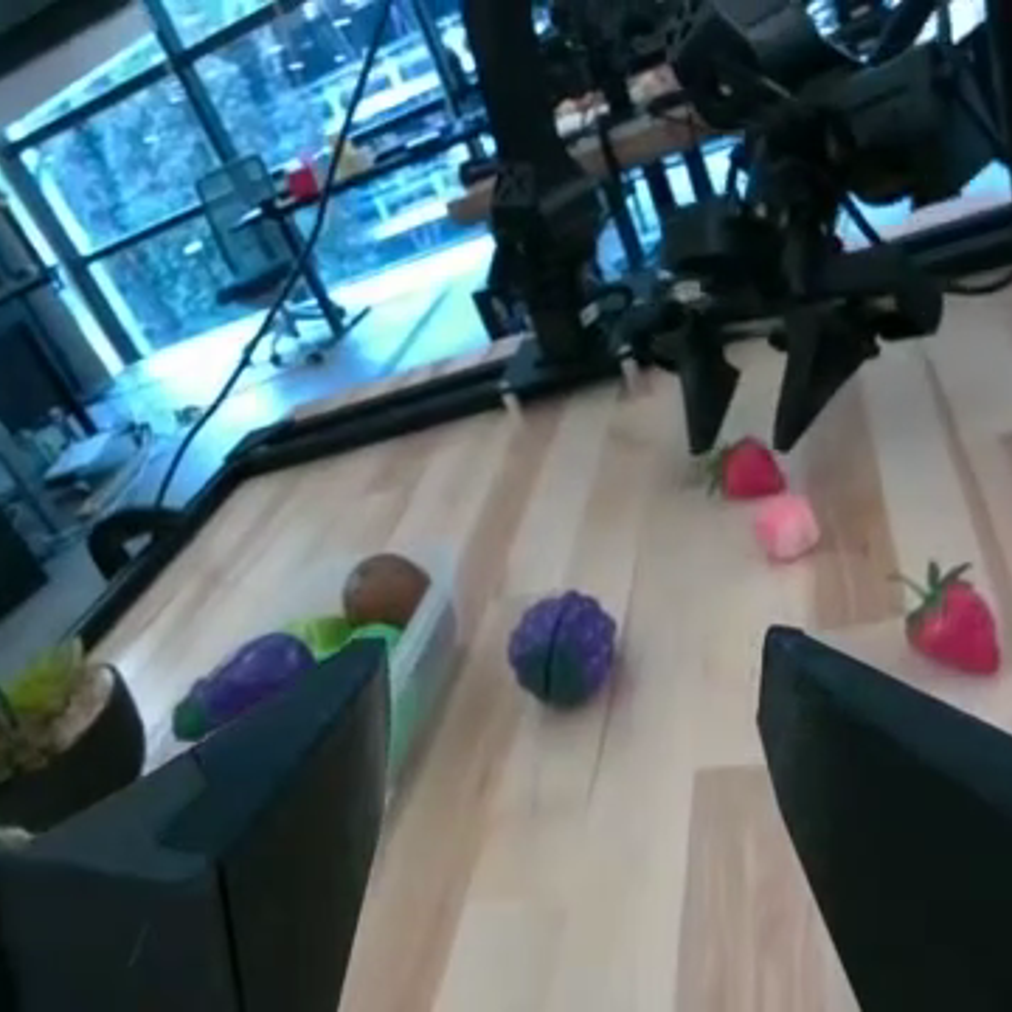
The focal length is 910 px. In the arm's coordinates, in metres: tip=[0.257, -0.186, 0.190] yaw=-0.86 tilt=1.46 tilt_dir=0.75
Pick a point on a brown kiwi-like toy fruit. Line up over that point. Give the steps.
Brown kiwi-like toy fruit: pixel (383, 588)
Where the gripper would land: below the image
Error right in the image ≈ -0.118 m
Error up in the image ≈ 0.319 m
Image right, in the arm's axes = (cos(yaw), sin(yaw)) = (cos(-0.86), sin(-0.86)) = (0.652, -0.758)
Image up, in the arm's axes = (-sin(yaw), cos(yaw)) = (0.758, 0.652)
Move = error right × image right + error up × image up = -0.118 × (0.652, -0.758) + 0.319 × (0.758, 0.652) = (0.165, 0.297) m
New position = tip + move = (0.257, -0.186) + (0.165, 0.297) = (0.422, 0.111) m
Length of the move = √(0.165² + 0.297²) = 0.340 m
Lined up before moving (within 0.02 m)? 0.340 ≥ 0.02, so no
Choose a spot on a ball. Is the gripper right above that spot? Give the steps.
Ball: pixel (560, 647)
Where the gripper would land: below the image
Error right in the image ≈ -0.033 m
Error up in the image ≈ 0.251 m
Image right, in the arm's axes = (cos(yaw), sin(yaw)) = (cos(-0.86), sin(-0.86)) = (0.652, -0.758)
Image up, in the arm's axes = (-sin(yaw), cos(yaw)) = (0.758, 0.652)
Move = error right × image right + error up × image up = -0.033 × (0.652, -0.758) + 0.251 × (0.758, 0.652) = (0.169, 0.189) m
New position = tip + move = (0.257, -0.186) + (0.169, 0.189) = (0.426, 0.003) m
Length of the move = √(0.169² + 0.189²) = 0.254 m
Lined up (within 0.02 m)? 0.254 ≥ 0.02, so no
